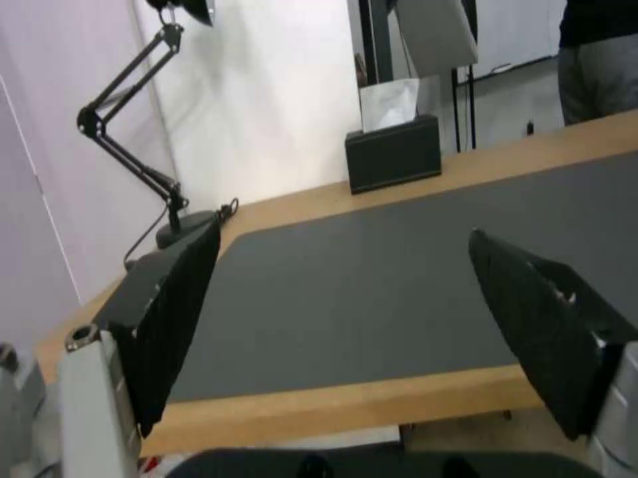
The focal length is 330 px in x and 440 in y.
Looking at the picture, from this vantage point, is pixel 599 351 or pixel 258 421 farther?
pixel 258 421

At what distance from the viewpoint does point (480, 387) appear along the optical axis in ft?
0.781

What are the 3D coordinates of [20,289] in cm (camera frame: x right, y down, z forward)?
(-79.7, 9.8, 84.9)

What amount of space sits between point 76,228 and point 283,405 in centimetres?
101.1

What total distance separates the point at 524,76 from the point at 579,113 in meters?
1.805

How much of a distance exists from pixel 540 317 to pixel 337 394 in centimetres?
19.6

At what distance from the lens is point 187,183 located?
0.914 meters

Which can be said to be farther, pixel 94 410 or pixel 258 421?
pixel 258 421

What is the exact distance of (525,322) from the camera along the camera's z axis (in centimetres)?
9.4

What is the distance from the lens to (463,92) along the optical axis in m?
2.618

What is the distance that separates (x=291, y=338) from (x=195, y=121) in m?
0.698

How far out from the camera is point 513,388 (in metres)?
0.235

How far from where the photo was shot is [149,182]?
0.722m

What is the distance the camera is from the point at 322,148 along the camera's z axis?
33.64 inches

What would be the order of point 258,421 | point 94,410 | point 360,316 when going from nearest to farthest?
1. point 94,410
2. point 258,421
3. point 360,316

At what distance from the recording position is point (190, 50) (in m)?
0.833

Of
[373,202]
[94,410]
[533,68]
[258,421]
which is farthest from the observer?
[533,68]

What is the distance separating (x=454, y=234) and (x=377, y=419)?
0.841ft

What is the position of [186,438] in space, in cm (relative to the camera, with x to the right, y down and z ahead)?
(-11.6, 13.1, 28.2)

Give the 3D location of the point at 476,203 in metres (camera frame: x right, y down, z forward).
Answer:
(0.249, -0.045, 0.506)

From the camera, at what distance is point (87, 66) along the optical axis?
0.857 m

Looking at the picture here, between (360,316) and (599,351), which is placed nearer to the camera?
(599,351)

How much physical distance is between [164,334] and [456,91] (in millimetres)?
2907
